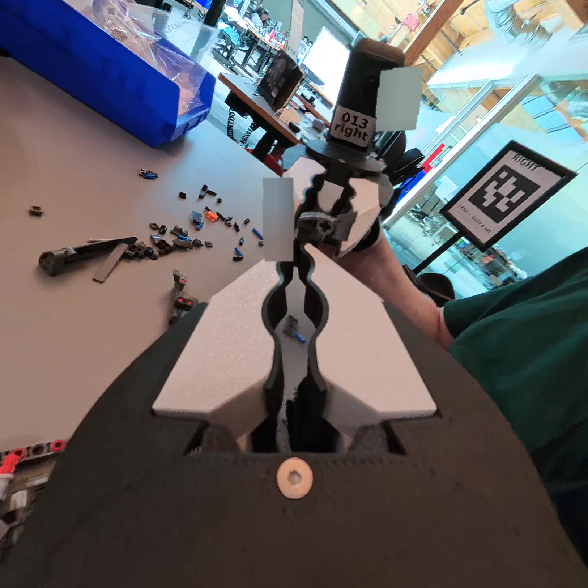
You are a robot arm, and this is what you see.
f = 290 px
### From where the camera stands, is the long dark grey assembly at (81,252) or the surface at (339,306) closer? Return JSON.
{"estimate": "surface at (339,306)"}

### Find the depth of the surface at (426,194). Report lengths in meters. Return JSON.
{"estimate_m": 4.209}

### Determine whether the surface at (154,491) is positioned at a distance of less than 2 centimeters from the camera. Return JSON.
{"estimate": false}

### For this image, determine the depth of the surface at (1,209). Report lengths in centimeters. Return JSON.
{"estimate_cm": 23.3}

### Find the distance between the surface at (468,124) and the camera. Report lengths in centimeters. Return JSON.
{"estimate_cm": 435.4}

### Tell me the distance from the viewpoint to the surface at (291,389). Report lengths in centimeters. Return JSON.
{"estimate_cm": 30.3}

